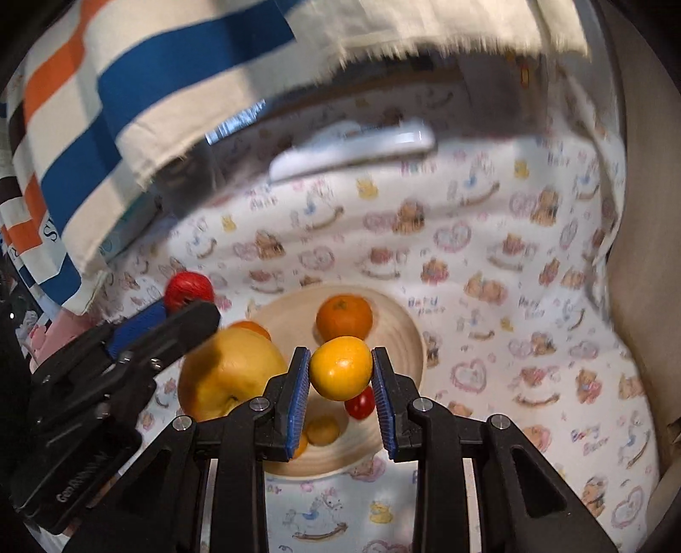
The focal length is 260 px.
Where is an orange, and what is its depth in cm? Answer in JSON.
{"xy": [346, 314], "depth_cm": 21.9}
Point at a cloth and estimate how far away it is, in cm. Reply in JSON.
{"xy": [490, 238], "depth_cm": 21.0}
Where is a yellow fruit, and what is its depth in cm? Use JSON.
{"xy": [341, 365], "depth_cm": 10.7}
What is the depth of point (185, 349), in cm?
9.3
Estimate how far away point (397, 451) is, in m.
0.066
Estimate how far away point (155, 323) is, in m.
0.110
